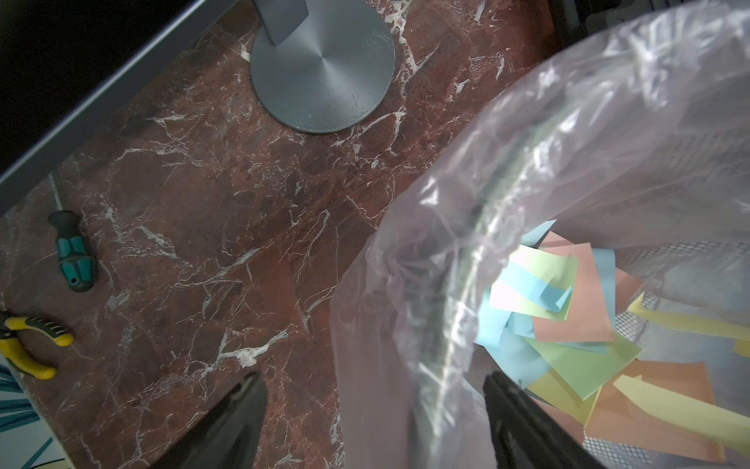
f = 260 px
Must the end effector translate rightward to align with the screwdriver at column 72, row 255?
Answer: no
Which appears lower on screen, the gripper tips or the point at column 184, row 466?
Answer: the point at column 184, row 466
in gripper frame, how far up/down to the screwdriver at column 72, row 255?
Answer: down: 3.0 in
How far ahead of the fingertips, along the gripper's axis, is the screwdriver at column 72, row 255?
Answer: 8.2 in
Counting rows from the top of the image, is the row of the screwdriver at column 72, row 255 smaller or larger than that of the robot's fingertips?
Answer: smaller
